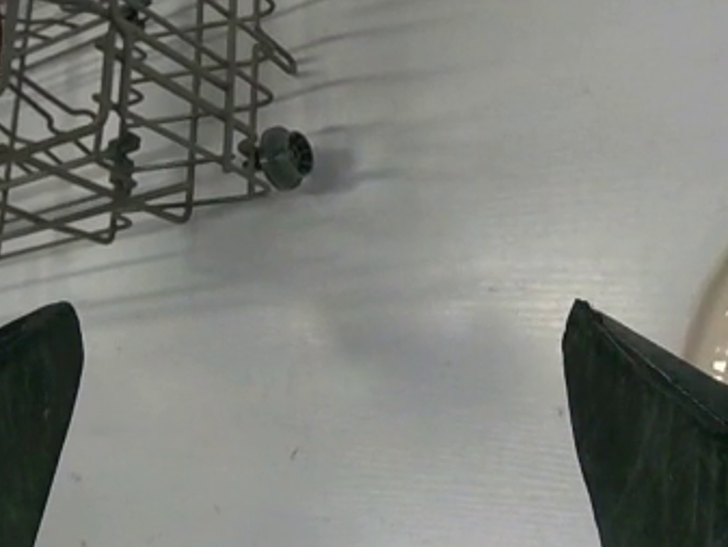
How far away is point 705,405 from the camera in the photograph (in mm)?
99

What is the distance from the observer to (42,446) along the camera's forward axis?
0.133 metres

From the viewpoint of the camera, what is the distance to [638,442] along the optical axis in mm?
113

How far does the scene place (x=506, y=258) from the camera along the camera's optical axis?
421mm

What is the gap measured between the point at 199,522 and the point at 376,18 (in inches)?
12.02

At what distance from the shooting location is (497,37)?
448 mm

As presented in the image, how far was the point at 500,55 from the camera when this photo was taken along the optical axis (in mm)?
445

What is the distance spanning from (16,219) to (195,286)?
0.594 feet

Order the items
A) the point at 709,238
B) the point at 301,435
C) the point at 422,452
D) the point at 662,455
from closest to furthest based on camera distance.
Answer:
the point at 662,455 < the point at 709,238 < the point at 422,452 < the point at 301,435

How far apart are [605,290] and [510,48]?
13.9cm

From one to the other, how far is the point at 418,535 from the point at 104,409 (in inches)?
8.92

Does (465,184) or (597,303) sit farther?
(465,184)

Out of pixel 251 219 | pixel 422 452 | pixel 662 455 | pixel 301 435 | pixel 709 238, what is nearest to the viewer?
pixel 662 455

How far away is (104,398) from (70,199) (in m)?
0.147

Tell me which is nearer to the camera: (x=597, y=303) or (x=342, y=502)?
(x=597, y=303)

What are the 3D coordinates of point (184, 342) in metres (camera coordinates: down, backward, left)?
(0.041, -0.514, 0.109)

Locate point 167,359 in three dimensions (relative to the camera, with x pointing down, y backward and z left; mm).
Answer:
(52, -518, 120)

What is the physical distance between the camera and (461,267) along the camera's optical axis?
0.432 metres

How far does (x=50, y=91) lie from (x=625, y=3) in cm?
41.9

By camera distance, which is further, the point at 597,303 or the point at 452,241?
the point at 452,241

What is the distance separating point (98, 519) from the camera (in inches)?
20.44

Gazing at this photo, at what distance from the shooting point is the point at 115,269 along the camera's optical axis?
1.823ft

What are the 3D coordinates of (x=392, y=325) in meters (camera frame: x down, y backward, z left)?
(0.027, -0.445, -0.014)
